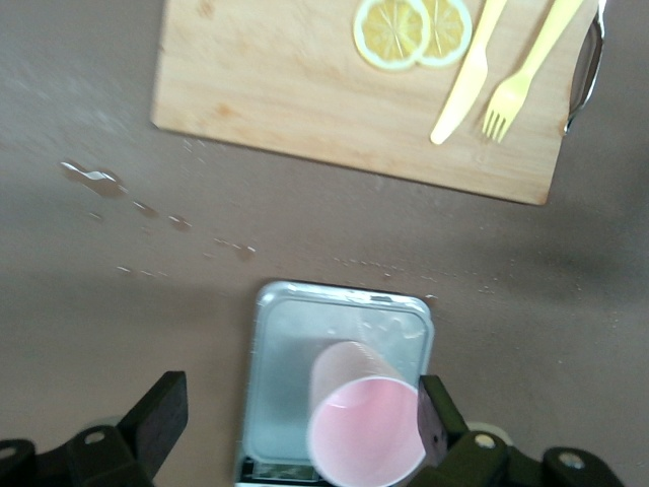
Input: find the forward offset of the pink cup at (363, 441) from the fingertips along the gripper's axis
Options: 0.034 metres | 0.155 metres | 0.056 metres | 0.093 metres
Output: 0.093 metres
